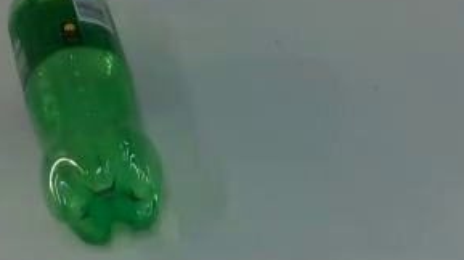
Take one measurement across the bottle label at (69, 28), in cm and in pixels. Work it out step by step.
Actual size: about 5.6 cm
Opposite edges: (13, 45), (110, 16)
Apparent size = sqrt((110 - 13)^2 + (45 - 16)^2) = 101 px
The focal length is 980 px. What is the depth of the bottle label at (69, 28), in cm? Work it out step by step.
Distance = focal length * actual size / apparent size = 980 * 5.6 / 101 = 54.3 cm
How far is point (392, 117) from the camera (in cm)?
57.1
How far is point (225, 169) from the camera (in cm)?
55.0
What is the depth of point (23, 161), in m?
0.560
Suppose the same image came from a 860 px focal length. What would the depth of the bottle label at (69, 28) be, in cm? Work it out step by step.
Distance = focal length * actual size / apparent size = 860 * 5.6 / 101 = 47.7 cm
